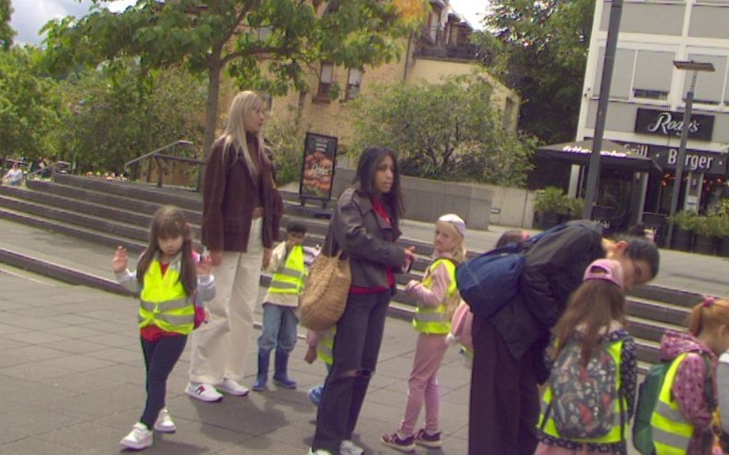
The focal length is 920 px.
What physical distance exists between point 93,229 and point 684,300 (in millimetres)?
8452

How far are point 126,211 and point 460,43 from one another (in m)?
26.2

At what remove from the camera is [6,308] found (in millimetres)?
8147

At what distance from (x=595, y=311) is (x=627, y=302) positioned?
142 mm

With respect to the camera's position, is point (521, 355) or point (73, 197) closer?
point (521, 355)

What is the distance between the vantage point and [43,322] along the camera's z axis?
7.63 m

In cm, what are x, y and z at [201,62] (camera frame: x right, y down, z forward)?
(-304, -298, 1720)

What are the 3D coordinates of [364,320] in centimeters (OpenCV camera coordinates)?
(0, 45, 458)

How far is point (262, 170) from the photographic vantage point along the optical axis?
18.6ft

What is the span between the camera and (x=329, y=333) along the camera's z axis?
4841 mm

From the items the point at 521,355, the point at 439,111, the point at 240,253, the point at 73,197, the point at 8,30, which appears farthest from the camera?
the point at 8,30

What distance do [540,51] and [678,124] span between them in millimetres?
15048

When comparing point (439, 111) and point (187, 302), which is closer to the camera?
point (187, 302)

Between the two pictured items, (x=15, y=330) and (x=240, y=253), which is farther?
(x=15, y=330)

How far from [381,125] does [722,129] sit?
36.5 feet

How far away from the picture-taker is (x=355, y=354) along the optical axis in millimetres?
4555

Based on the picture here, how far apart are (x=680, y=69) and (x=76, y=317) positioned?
26.3m

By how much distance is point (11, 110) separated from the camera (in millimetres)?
38372

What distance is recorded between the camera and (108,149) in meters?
33.6

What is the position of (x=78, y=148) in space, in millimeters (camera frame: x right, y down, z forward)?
(-10640, -2838, 34361)

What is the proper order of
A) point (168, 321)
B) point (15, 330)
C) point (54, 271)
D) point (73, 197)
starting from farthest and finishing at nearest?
point (73, 197)
point (54, 271)
point (15, 330)
point (168, 321)

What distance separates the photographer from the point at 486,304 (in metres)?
3.69

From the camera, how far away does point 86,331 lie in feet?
24.3
